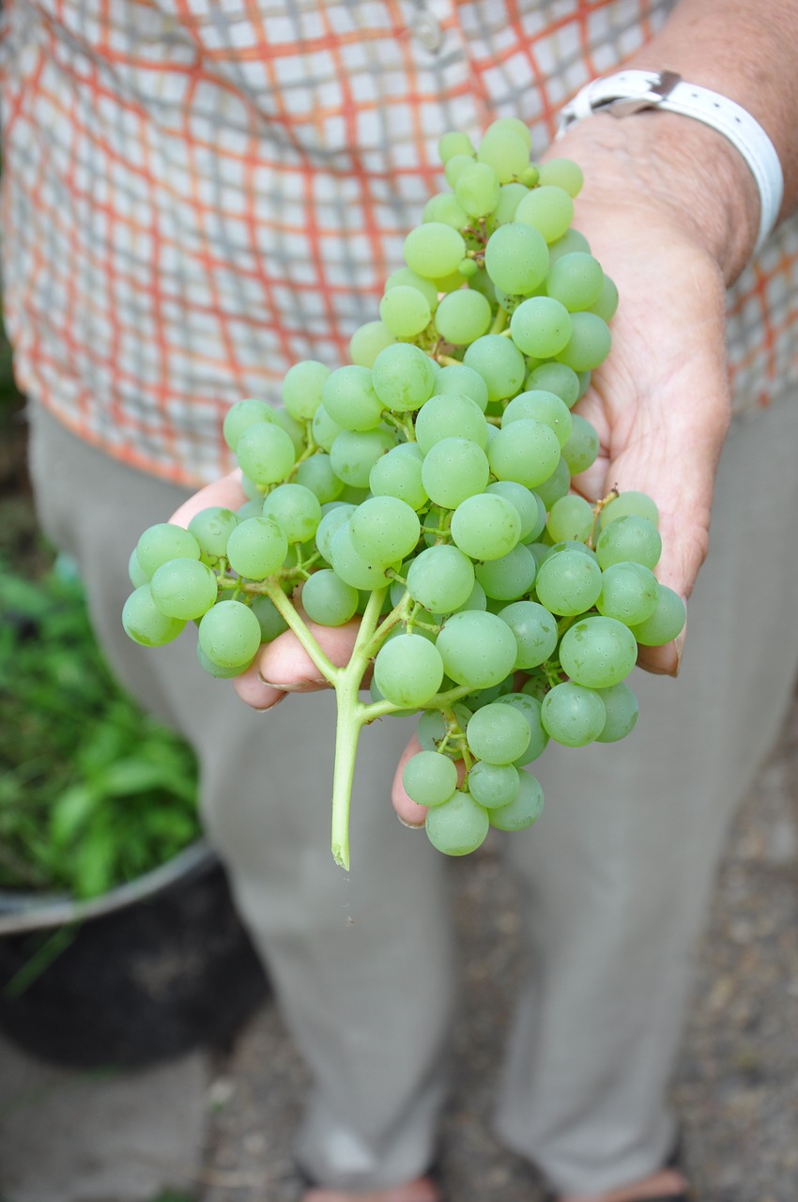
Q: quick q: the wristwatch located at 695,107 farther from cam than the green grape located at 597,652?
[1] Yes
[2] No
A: [1] Yes
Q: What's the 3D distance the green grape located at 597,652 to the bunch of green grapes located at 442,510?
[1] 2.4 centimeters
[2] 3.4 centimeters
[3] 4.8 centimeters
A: [3] 4.8 centimeters
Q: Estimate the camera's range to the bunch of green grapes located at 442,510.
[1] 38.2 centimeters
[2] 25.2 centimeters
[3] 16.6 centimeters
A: [1] 38.2 centimeters
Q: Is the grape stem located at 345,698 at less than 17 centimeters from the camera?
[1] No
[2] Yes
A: [1] No
